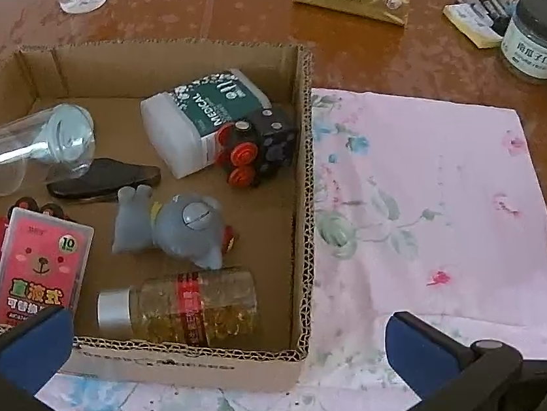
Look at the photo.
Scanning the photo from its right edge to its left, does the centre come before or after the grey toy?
before

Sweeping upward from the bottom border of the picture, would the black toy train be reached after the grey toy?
yes

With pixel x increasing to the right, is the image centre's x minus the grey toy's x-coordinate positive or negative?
positive

